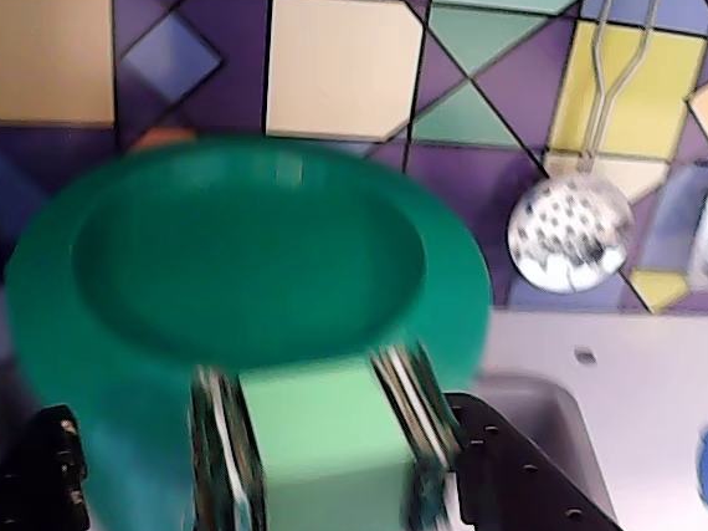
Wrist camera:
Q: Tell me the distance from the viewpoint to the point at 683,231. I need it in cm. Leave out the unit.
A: 40.7
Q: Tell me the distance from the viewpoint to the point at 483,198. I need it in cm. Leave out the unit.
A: 38.5
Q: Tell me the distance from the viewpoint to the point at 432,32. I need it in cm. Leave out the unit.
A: 33.7
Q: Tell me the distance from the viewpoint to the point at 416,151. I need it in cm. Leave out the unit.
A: 36.8
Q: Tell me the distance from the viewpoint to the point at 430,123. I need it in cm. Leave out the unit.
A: 36.1
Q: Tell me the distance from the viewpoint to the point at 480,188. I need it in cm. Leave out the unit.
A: 38.1
